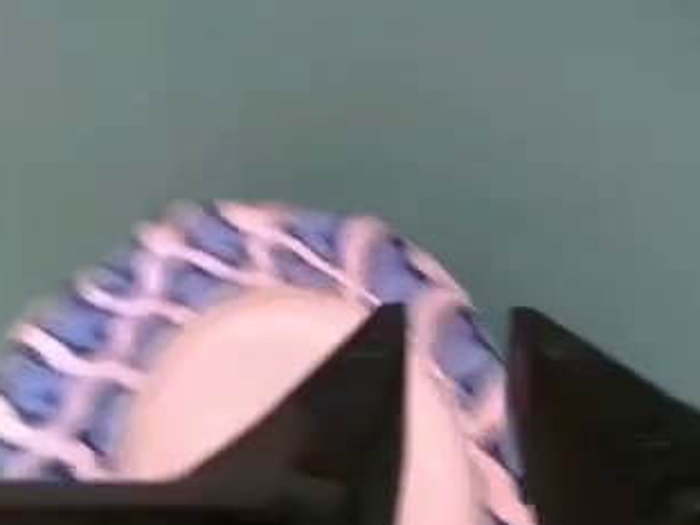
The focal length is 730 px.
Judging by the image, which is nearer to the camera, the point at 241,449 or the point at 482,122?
the point at 241,449

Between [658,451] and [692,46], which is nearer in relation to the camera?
[658,451]

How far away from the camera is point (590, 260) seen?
0.782ft

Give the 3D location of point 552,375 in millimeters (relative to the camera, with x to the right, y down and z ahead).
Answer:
(23, 13, 82)

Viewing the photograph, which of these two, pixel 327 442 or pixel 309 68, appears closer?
pixel 327 442

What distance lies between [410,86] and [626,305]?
110 mm

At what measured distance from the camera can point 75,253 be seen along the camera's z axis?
330 millimetres

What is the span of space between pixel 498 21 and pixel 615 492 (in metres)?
0.222

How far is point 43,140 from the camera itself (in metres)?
0.344

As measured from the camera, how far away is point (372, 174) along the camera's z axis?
0.898 feet

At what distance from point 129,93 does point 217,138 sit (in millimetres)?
53

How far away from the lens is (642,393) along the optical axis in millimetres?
74

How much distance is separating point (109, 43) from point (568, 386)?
0.309 metres

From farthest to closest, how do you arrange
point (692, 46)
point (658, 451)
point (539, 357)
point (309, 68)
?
point (309, 68) > point (692, 46) > point (539, 357) > point (658, 451)

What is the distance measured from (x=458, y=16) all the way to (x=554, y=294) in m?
0.108

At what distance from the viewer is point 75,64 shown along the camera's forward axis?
1.116 feet

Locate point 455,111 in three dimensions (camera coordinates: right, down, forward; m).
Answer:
(0.039, -0.055, 0.262)

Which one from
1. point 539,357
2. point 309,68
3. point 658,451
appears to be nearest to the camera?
point 658,451

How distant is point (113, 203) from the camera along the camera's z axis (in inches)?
12.73

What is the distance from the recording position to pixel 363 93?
0.279 metres

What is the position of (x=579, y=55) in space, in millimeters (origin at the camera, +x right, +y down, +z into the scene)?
(80, -72, 245)

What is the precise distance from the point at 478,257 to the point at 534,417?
0.550ft

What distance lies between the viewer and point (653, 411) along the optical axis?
71 mm
